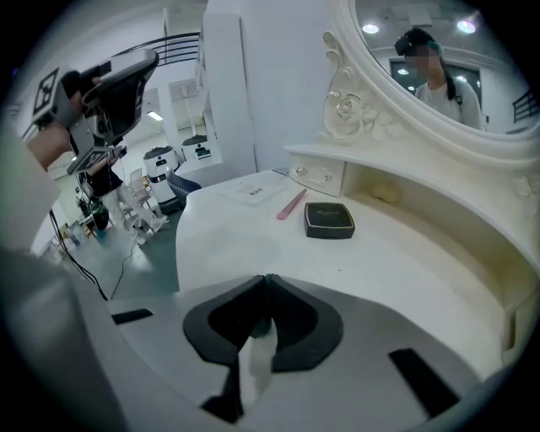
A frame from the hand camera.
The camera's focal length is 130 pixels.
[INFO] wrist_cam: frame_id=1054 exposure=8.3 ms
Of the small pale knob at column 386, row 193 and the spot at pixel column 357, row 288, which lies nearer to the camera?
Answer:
The spot at pixel column 357, row 288.
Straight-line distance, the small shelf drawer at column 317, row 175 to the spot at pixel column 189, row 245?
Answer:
Around 10.9 inches.
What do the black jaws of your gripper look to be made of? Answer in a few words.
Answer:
Probably plastic or rubber
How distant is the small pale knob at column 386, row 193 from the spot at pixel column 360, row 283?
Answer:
Around 8.5 inches.
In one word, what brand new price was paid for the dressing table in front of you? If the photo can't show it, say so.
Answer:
Unknown
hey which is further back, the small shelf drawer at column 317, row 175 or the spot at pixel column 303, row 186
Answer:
The spot at pixel column 303, row 186.
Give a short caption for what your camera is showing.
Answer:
Gripper facing a white vanity table
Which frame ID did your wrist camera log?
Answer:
The logged frame ID is 1054.
